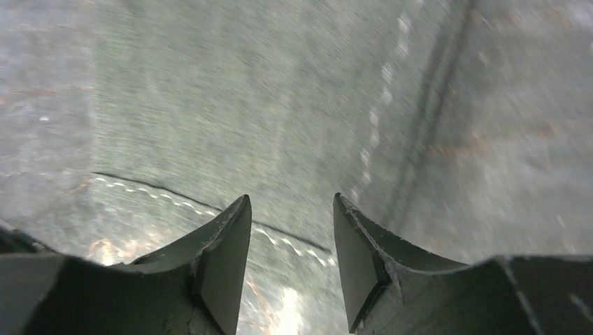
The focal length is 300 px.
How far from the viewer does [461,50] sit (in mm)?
143

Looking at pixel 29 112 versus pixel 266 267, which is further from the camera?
pixel 29 112

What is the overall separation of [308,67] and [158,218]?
0.177m

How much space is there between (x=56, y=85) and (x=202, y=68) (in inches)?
7.36

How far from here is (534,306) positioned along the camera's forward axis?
31 millimetres

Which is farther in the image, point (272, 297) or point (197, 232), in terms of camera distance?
point (272, 297)

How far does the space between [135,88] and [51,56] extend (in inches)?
4.75

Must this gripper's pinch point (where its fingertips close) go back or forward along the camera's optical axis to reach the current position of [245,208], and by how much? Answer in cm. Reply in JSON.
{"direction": "back", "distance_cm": 1.9}

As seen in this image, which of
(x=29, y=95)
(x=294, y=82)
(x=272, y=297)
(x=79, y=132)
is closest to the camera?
(x=294, y=82)

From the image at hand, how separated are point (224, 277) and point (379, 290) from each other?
0.158 feet

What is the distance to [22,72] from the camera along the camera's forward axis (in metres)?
0.309

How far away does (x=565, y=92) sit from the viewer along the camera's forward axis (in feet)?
0.430

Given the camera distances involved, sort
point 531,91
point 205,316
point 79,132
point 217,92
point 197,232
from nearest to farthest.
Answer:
1. point 205,316
2. point 197,232
3. point 531,91
4. point 217,92
5. point 79,132

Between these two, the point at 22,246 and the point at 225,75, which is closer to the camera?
the point at 225,75

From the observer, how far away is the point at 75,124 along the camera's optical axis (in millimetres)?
289

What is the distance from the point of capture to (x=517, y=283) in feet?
0.106

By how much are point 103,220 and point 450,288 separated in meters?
0.338

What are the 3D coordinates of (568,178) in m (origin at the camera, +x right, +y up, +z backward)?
(0.125, -0.004, -0.137)

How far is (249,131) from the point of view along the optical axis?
7.90 inches

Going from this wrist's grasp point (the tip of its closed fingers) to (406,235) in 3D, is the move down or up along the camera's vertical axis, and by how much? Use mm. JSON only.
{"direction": "down", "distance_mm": 22}

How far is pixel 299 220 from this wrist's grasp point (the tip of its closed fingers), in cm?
5.1

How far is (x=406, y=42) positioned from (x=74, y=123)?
0.993ft

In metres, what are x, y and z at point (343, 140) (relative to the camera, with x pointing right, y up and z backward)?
(0.028, 0.016, -0.175)

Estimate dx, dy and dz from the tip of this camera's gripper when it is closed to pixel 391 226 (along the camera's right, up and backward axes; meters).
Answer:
(0.057, -0.016, -0.023)

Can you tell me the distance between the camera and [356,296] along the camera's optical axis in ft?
0.307

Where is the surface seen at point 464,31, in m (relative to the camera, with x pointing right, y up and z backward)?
(0.080, 0.065, -0.141)

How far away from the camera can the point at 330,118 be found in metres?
0.176
